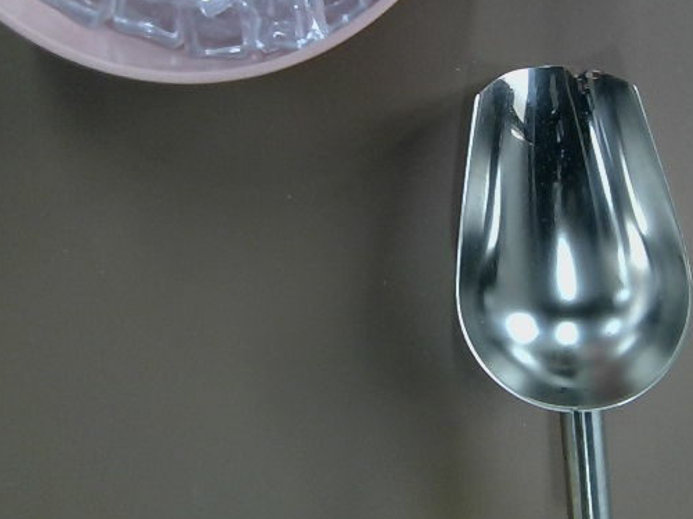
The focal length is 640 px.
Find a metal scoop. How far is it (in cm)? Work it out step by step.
Pixel: (573, 263)
Edges: (458, 296), (689, 296)
Apparent span = 689 - 458 = 231 px
Physical span ≈ 9.7 cm
Distance from the camera = focal length × physical span / apparent span = 640 × 9.7 / 231 = 26.9 cm
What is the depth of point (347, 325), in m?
0.312
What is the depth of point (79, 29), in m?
0.224
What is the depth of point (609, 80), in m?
0.281
